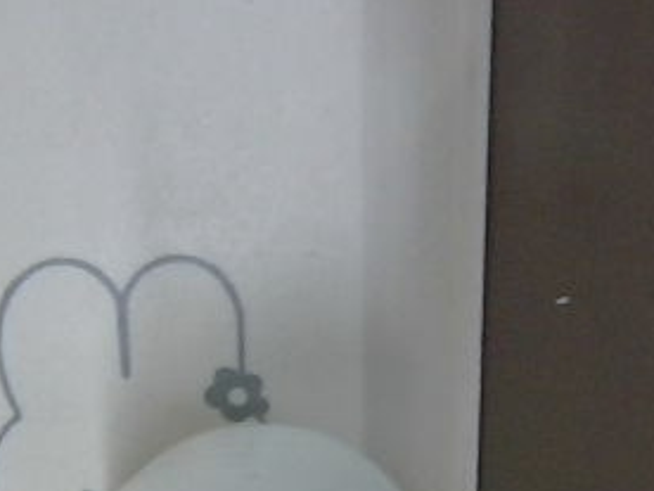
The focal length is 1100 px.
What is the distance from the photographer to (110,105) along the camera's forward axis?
0.18 m

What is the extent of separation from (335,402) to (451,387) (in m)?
0.02

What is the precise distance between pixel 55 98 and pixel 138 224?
2.3cm

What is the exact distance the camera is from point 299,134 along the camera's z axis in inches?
7.10

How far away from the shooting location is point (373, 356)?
7.31 inches

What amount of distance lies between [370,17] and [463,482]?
79 mm

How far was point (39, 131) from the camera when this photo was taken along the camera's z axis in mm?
182

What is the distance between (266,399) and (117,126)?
51 millimetres

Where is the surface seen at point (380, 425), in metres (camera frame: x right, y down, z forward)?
(0.009, 0.031, 0.187)

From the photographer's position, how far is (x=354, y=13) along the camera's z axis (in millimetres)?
177

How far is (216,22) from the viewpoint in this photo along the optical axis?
0.18 meters

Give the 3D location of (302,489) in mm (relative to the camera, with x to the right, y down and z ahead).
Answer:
(-4, 34, 150)

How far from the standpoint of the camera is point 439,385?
185 millimetres

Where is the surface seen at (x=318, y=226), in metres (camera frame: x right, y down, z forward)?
(-0.001, -0.003, 0.183)

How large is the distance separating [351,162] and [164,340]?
1.72 inches

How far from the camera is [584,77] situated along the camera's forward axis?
179mm

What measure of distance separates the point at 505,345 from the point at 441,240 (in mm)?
22

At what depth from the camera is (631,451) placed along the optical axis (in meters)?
0.19
